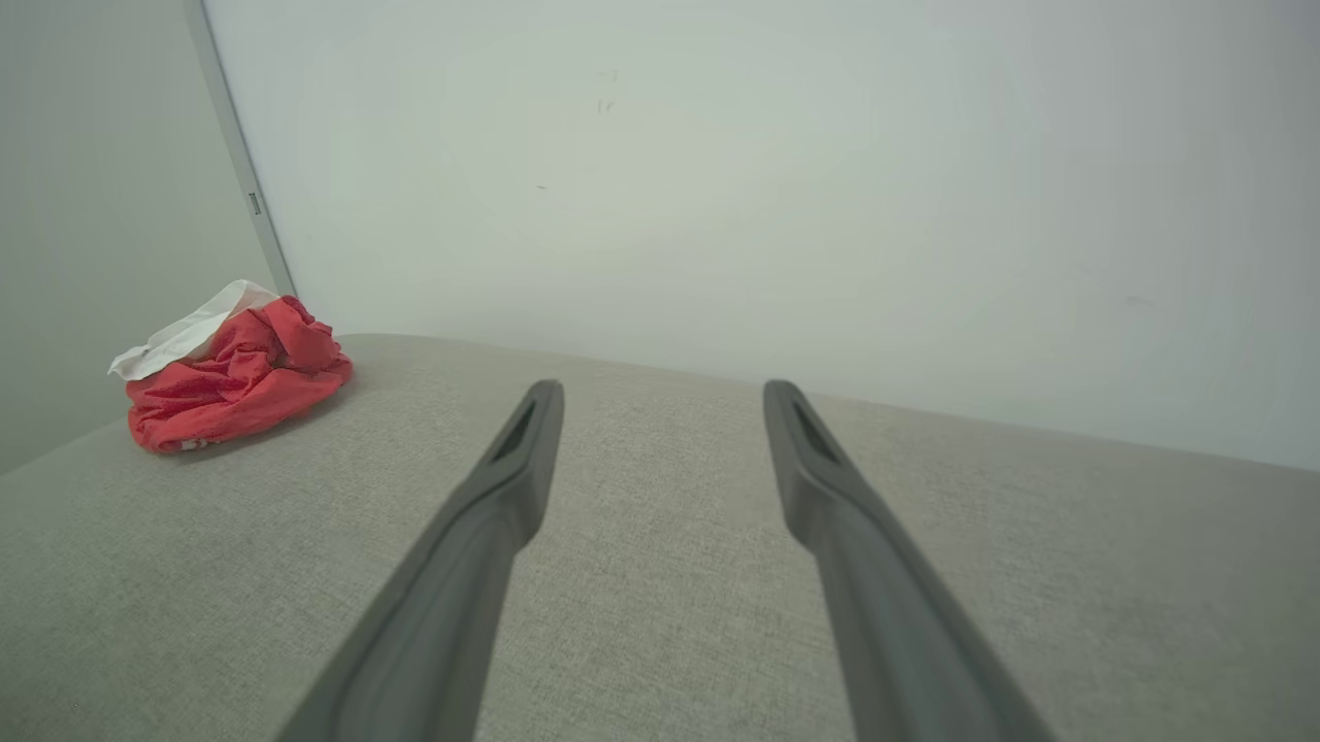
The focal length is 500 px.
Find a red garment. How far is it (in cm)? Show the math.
Location: (272, 369)
Opposite edges: (131, 432), (331, 332)
Apparent size = √((331 − 131)² + (432 − 332)²) = 224 px
True size ≈ 17.3 cm
Distance = focal length × true size ÷ apparent size = 500 × 17.3 ÷ 224 = 38.6 cm
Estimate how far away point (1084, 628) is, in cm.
22.3
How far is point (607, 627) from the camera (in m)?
0.236
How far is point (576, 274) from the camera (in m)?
0.691
